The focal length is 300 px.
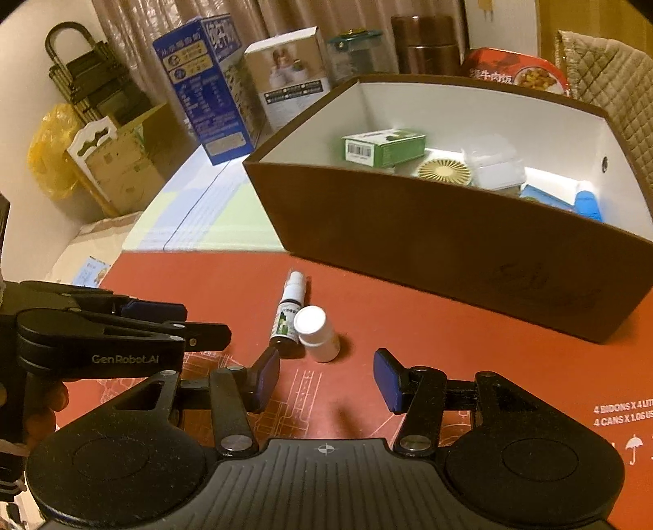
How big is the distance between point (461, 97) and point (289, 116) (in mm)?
333

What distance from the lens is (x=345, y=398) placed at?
0.733 feet

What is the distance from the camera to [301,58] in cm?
42.3

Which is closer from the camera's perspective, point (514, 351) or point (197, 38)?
point (514, 351)

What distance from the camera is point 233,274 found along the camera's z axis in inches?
13.43

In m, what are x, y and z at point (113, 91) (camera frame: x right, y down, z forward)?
(-1.291, -1.164, 1.235)

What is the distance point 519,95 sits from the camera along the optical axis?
0.256 metres

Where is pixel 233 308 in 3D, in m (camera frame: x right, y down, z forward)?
(-0.097, 0.027, 0.309)

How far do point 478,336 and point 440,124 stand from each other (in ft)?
0.949

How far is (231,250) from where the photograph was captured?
368 millimetres

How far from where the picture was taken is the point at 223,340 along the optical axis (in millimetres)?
193

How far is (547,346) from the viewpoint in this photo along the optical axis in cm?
20.0

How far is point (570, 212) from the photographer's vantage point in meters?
0.126

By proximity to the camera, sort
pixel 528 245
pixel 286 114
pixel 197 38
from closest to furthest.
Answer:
1. pixel 528 245
2. pixel 197 38
3. pixel 286 114

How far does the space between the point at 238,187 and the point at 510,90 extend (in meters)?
0.414

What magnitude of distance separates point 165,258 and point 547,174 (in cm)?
54.5

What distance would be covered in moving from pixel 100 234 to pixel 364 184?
143.8 centimetres

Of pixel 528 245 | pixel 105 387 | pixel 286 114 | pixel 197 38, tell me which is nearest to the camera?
pixel 528 245

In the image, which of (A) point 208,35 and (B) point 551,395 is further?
(A) point 208,35

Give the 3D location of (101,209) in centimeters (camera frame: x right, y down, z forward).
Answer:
(-110.1, -35.8, 117.3)

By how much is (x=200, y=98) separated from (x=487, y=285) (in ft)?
1.655

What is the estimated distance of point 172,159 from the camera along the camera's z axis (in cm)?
108.8
